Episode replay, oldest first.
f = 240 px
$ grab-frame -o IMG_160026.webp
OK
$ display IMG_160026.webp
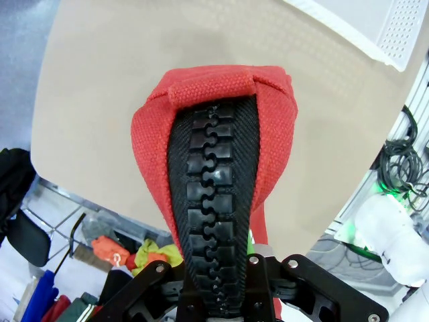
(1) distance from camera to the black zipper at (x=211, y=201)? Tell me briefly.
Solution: Maybe 2.7 inches.
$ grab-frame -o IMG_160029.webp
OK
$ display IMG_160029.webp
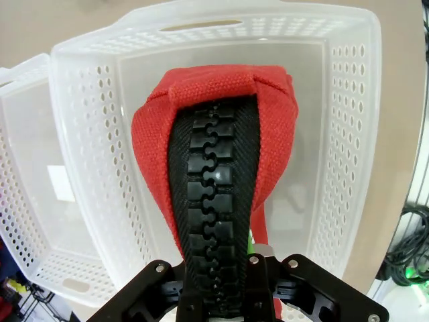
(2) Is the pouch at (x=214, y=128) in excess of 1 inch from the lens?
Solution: Yep.
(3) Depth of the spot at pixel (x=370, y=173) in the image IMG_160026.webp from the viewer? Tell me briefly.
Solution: 20.9 inches from the camera.
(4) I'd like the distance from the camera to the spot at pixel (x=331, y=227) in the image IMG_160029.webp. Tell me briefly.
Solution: Somewhere near 7.6 inches.
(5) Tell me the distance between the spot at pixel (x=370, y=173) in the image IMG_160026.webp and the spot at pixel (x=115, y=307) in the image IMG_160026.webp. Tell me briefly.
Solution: I'd say 24.7 inches.
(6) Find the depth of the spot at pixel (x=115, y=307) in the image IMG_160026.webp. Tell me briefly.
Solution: That's 3.1 inches.
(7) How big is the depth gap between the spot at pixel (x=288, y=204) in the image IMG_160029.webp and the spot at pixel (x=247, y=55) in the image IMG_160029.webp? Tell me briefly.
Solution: It's 2.0 inches farther away.
